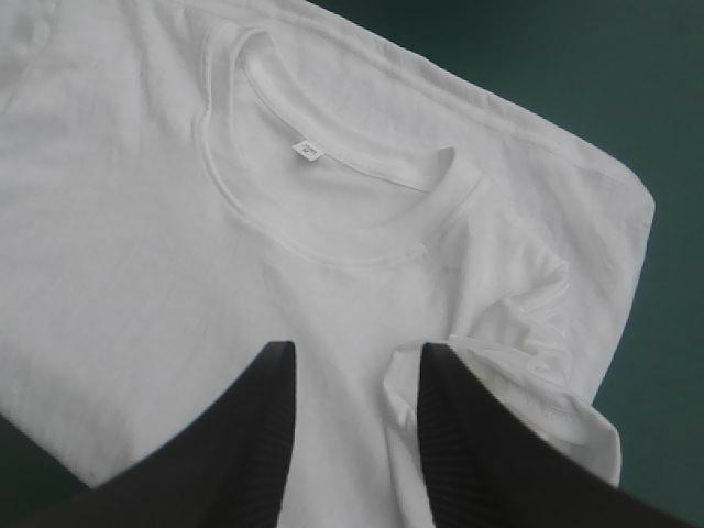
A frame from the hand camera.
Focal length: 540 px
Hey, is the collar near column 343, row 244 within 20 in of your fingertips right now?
yes
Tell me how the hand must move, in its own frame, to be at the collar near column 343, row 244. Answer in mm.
left: 6 mm, down: 42 mm, forward: 191 mm
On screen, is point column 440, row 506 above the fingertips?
no
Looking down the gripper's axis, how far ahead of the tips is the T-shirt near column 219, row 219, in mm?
approx. 204 mm
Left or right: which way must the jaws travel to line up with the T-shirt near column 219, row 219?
left
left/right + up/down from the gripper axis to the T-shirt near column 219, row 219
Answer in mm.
left: 80 mm, down: 31 mm
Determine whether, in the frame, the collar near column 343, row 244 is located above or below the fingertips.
above
